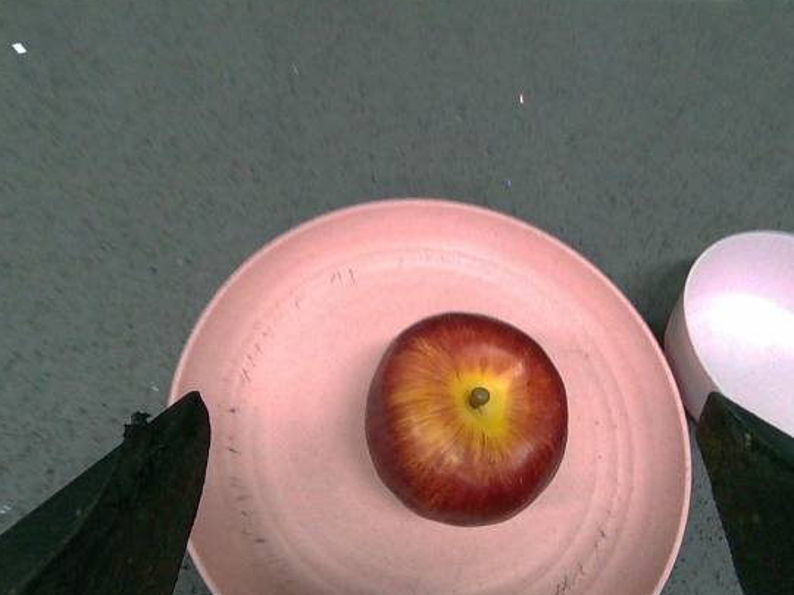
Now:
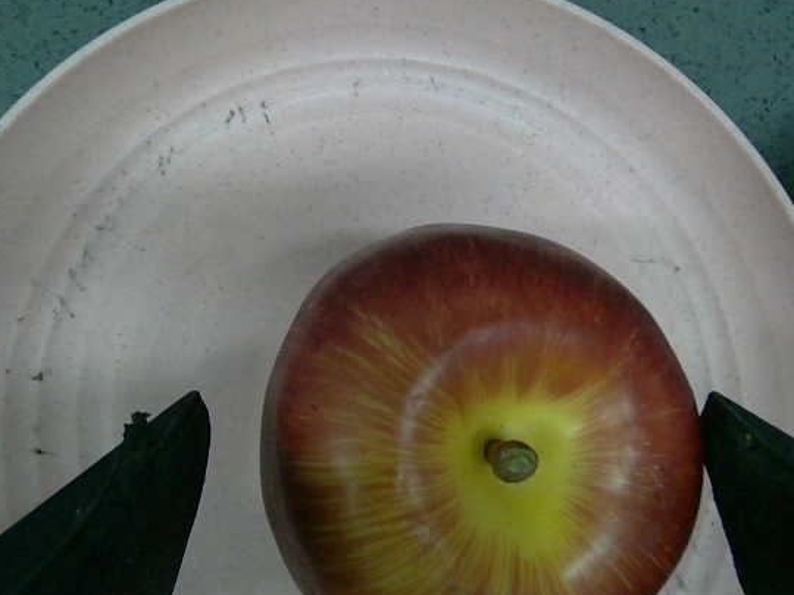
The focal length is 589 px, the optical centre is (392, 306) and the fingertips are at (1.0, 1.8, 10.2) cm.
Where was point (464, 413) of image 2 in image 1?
[459, 378]
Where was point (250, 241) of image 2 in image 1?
[344, 341]
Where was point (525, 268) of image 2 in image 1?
[480, 321]
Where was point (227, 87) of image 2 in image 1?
[332, 262]
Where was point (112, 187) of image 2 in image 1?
[271, 313]
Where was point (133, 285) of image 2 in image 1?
[281, 364]
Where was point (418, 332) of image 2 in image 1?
[439, 345]
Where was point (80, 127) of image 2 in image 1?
[261, 282]
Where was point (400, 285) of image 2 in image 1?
[431, 329]
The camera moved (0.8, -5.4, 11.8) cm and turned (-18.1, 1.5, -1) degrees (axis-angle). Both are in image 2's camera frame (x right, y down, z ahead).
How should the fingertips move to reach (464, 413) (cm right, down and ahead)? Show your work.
In image 1: (459, 378)
Lens distortion: small
With the camera's turn undone = (459, 378) rotated by (18.1, -1.5, 1) degrees = (444, 191)
Parallax in y = 191 - 413 = -222 px
Pixels from centre = 191 - 306 = -115 px
Depth = (focal length * move down - pixels from centre * move ahead) / parallax = (589 * (-5.4) - (-115) * 11.8) / (-222) = (-3180.6 - (-1357)) / (-222) = -1823.6 / (-222) = 8.2 cm
Right of the camera = (x - centre x) * depth / focal length = (464 - 392) * 8.2 / 589 = 1.0 cm
Down from the camera = (y - centre y) * depth / focal length = (413 - 306) * 8.2 / 589 = 1.5 cm
From the fingertips = (right, down, depth) - fingertips = (1.0, 1.5, 8.2) - (1.0, 1.8, 10.2) = (0.0, -0.3, -2.0) cm
Between the fingers? maybe
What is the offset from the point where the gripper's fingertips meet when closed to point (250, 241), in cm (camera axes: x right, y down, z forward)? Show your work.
In image 1: (344, 341)
Lens distortion: small
With the camera's turn undone = (344, 341) rotated by (18.1, -1.5, 1) degrees = (328, 150)
Parallax in y = 150 - 241 = -91 px
Pixels from centre = 150 - 306 = -156 px
Depth = (focal length * move down - pixels from centre * move ahead) / parallax = (589 * (-5.4) - (-156) * 11.8) / (-91) = (-3180.6 - (-1840.8)) / (-91) = -1339.8 / (-91) = 14.7 cm
Right of the camera = (x - centre x) * depth / focal length = (250 - 392) * 14.7 / 589 = -3.5 cm
Down from the camera = (y - centre y) * depth / focal length = (241 - 306) * 14.7 / 589 = -1.6 cm
From the fingertips = (right, down, depth) - fingertips = (-3.5, -1.6, 14.7) - (1.0, 1.8, 10.2) = (-4.5, -3.4, 4.5) cm
Between the fingers? no
